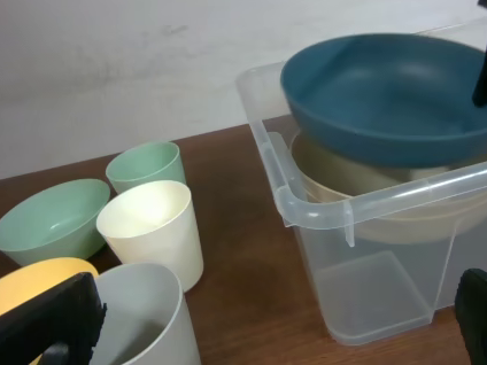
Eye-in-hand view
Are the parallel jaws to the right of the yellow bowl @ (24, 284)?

Yes

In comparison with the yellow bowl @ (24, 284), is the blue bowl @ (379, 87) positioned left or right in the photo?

Right

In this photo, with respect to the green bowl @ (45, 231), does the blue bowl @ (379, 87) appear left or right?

Right

